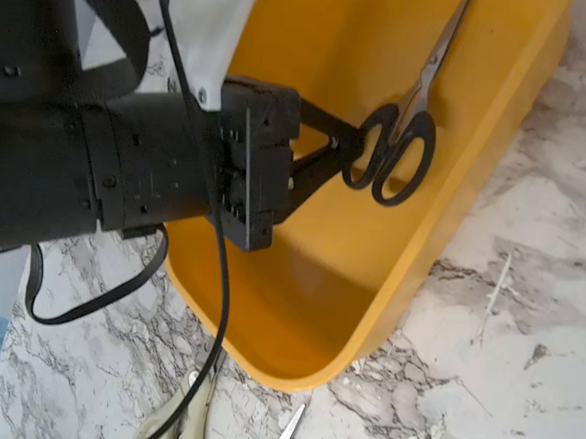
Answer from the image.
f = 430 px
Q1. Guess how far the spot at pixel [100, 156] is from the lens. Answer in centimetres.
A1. It's 15.6 centimetres away.

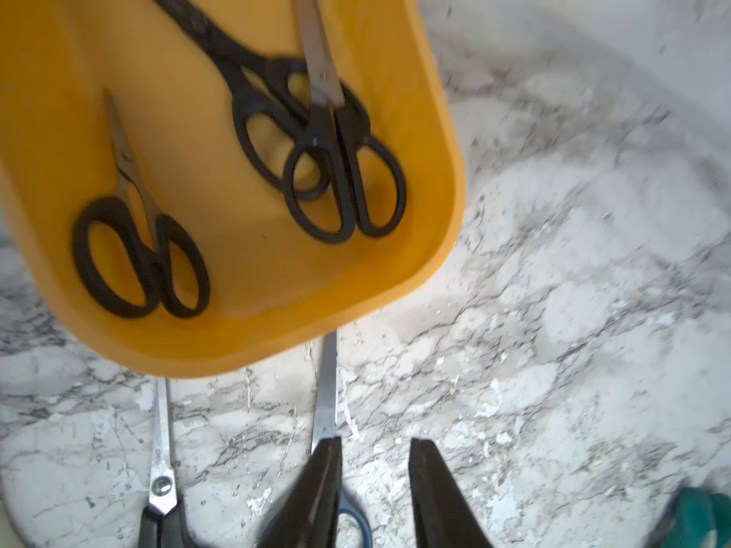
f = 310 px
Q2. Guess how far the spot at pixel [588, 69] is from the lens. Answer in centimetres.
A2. It's 24.8 centimetres away.

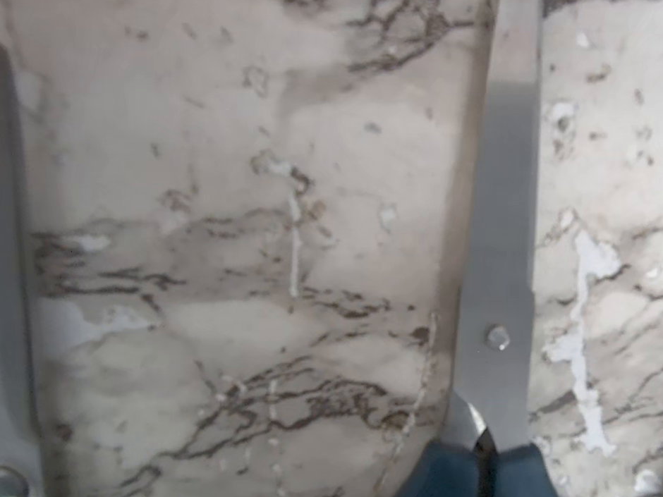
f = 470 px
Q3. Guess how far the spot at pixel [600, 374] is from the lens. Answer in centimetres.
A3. It's 8.7 centimetres away.

